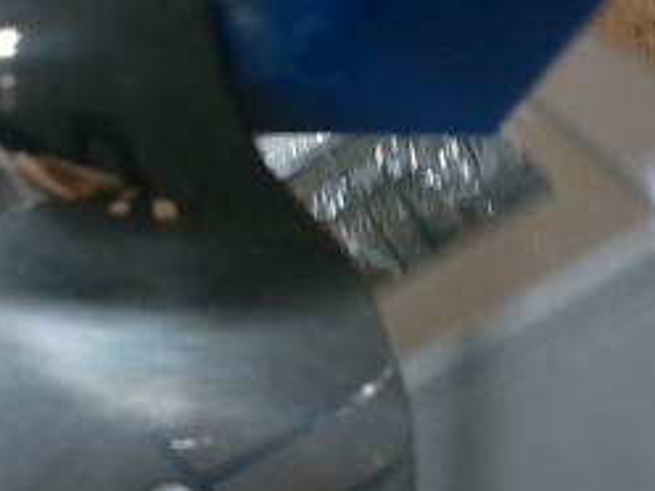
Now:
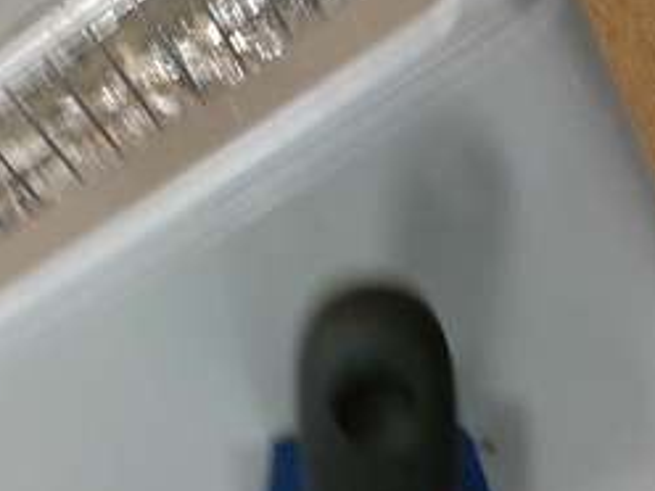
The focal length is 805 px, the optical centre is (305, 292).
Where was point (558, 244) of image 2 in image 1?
out of view
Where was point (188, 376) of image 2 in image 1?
out of view
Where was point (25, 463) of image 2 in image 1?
out of view
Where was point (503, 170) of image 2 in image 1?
out of view
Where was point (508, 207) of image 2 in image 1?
out of view
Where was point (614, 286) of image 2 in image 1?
out of view
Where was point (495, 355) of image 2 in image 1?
out of view
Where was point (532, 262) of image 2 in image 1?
out of view
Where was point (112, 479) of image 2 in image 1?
out of view
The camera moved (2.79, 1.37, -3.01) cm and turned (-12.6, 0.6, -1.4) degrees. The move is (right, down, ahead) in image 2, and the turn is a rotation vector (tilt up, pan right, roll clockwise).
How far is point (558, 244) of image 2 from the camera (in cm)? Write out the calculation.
Match in image 1: out of view, so can't triangulate
Depth by eye ≈ 17.4 cm
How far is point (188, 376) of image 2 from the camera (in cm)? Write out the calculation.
Match in image 1: out of view, so can't triangulate
Depth by eye ≈ 19.2 cm
